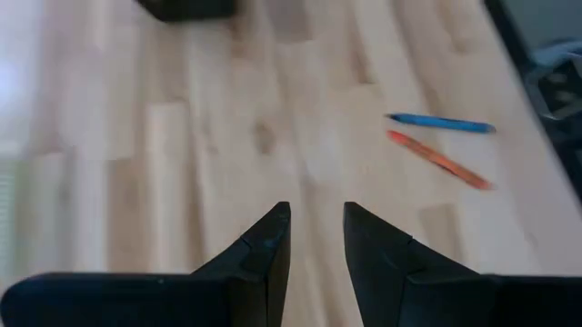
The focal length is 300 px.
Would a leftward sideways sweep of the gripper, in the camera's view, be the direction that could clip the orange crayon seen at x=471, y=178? no
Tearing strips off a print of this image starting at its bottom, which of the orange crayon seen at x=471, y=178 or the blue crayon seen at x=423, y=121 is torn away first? the orange crayon
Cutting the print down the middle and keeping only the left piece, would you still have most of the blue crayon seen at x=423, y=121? no
